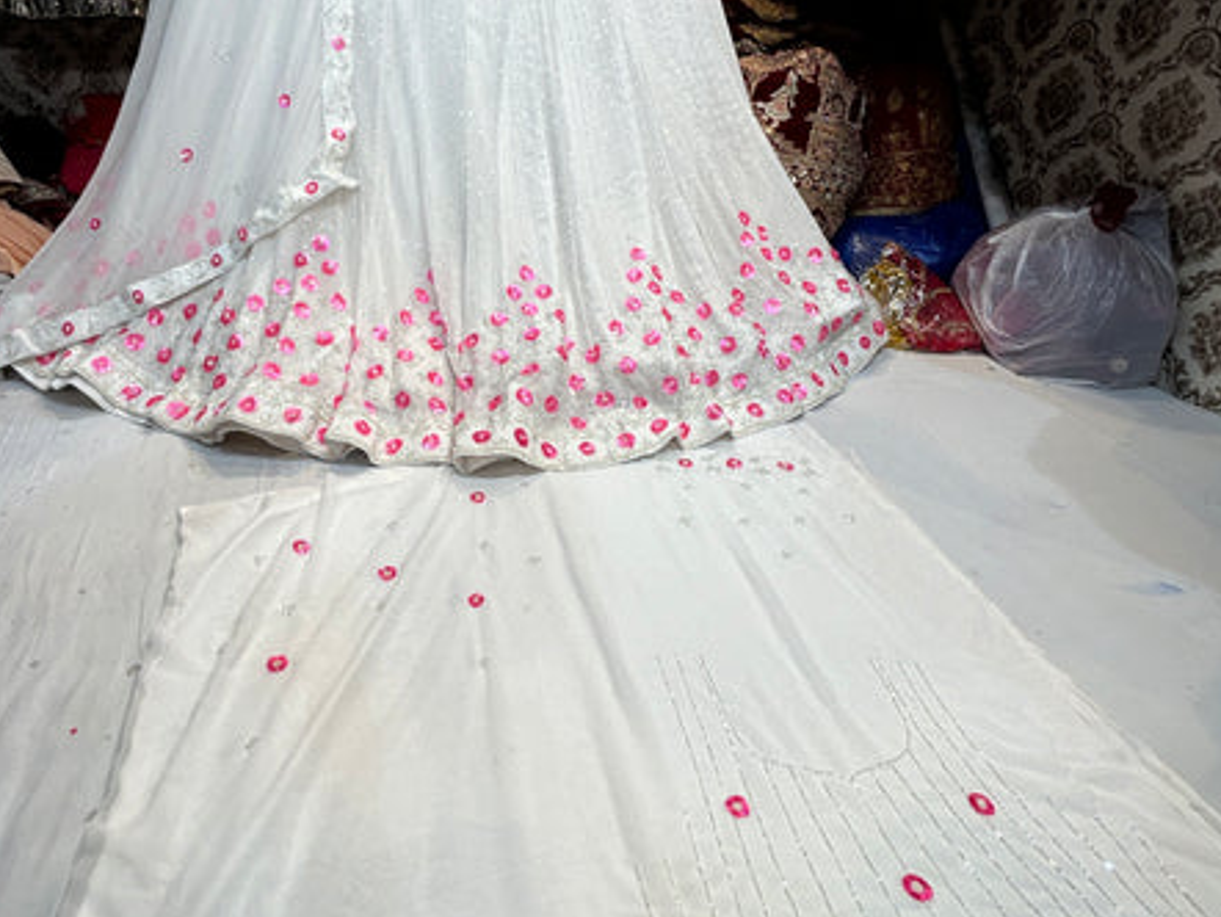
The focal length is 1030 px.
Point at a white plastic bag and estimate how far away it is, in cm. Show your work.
Position in the image: (1075, 288)
Endpoints: (965, 307), (1172, 272)
Size in pixels = √((1172 - 965)² + (307 - 272)²) = 210 px
Physical size ≈ 37.1 cm
Distance = focal length × physical size / size in pixels = 1030 × 37.1 / 210 = 182.0 cm
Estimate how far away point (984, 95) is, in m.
2.295
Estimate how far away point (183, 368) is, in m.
1.519
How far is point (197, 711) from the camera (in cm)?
101.4
